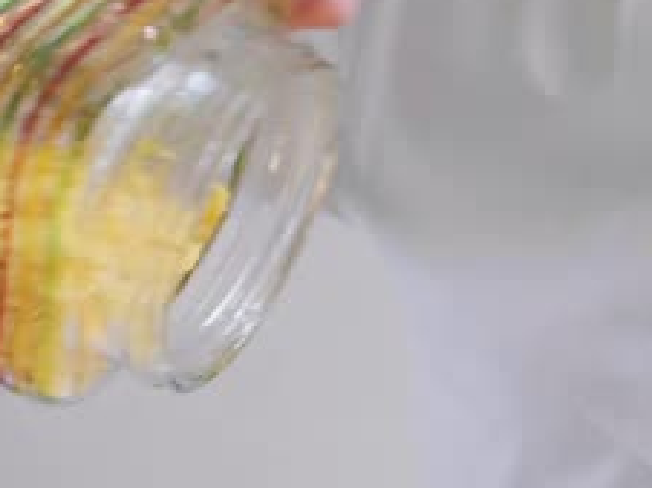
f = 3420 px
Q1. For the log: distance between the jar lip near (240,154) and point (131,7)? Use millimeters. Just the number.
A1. 71

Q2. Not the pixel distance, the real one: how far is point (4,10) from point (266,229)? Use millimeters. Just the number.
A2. 116

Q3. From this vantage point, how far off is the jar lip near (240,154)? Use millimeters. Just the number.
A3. 846

